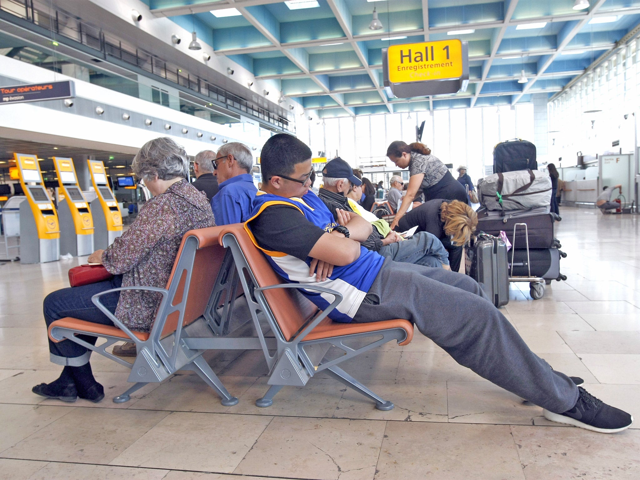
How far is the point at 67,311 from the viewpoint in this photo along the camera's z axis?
237 cm

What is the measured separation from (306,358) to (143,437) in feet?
2.50

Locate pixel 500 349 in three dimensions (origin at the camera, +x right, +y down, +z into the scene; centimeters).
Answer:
(71, 44, 196)

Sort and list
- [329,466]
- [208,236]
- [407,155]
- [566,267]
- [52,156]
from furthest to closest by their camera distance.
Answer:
1. [52,156]
2. [566,267]
3. [407,155]
4. [208,236]
5. [329,466]

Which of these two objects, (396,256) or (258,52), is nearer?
(396,256)

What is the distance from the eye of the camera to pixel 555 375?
197cm

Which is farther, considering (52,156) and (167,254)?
(52,156)

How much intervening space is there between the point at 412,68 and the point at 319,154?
647 inches

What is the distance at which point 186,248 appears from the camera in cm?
210

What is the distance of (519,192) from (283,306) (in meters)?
3.24

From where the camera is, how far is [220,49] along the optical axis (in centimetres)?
1712

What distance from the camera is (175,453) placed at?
6.38 ft

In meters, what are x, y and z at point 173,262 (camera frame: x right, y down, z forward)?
(-0.69, 0.11, 2.33)

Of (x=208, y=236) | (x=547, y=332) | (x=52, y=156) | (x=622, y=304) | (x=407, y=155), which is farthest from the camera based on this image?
(x=52, y=156)

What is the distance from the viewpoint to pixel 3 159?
63.9ft

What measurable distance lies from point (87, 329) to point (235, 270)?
76cm

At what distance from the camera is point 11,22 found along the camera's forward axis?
12273 millimetres

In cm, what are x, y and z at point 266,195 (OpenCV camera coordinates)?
(-23, -19, 211)

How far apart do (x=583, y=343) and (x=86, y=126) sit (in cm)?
1261

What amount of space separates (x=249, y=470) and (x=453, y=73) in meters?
7.75

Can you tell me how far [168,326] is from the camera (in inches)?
89.5

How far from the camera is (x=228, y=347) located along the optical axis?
92.9 inches

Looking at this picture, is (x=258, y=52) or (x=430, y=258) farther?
(x=258, y=52)
